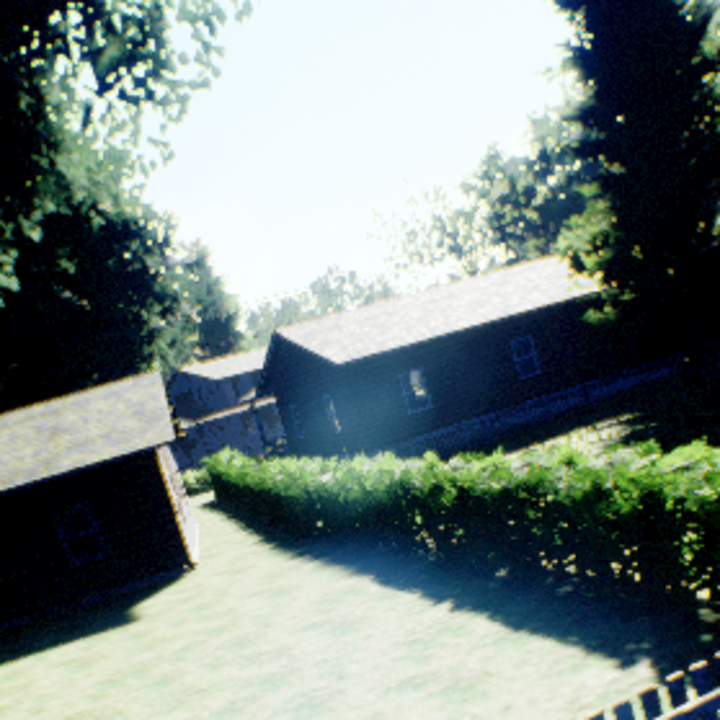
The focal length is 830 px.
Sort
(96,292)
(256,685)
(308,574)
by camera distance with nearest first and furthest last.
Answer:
(256,685)
(308,574)
(96,292)

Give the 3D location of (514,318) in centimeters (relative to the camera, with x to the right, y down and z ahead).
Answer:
(609, -130, 3382)

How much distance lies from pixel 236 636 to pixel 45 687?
362 cm

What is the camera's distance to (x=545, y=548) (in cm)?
1122

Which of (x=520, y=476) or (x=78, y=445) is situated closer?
(x=520, y=476)

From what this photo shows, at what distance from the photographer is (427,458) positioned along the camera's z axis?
1598cm

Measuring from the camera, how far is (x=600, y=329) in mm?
32307

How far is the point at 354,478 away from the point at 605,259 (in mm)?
17629

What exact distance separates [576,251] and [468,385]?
256 inches

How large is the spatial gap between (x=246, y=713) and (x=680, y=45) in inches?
1147

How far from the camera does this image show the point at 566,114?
3337 centimetres

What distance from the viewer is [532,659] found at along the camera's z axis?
29.7ft

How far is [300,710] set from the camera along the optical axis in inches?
370

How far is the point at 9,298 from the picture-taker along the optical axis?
3267 centimetres

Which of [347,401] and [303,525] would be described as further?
[347,401]

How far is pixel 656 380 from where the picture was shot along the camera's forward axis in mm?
35993

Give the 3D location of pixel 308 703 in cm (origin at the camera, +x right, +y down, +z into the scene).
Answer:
(-64, 426, 958)

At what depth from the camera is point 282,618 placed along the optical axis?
14137mm

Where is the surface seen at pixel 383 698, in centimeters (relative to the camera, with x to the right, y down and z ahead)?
(27, 398, 909)

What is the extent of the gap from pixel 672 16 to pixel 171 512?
23.4m

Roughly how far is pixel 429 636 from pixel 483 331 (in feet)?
75.9

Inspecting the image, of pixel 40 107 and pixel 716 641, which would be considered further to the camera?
pixel 40 107

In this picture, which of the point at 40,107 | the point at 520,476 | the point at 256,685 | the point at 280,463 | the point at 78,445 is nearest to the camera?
the point at 256,685
